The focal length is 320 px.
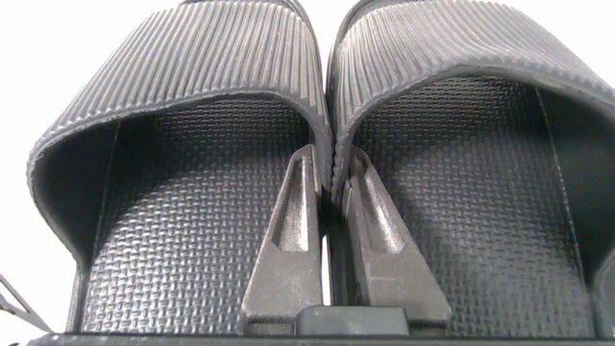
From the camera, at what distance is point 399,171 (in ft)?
0.520

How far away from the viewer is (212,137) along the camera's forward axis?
0.551 ft

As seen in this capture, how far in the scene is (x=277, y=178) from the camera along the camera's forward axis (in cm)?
15.9

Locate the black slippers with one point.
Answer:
(192, 221)

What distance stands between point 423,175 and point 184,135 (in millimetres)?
126

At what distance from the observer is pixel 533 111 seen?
16.4 cm

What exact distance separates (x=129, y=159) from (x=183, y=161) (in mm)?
25

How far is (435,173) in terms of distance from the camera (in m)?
0.159

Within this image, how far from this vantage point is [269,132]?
0.547 ft

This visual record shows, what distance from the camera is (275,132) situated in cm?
16.6

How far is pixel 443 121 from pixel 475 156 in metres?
0.024

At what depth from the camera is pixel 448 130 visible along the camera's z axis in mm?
166

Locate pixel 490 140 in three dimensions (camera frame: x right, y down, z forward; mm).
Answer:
(96, -17, 163)

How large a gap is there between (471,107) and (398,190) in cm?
6.4

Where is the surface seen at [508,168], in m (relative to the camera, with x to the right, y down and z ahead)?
(0.102, -0.002, 0.157)
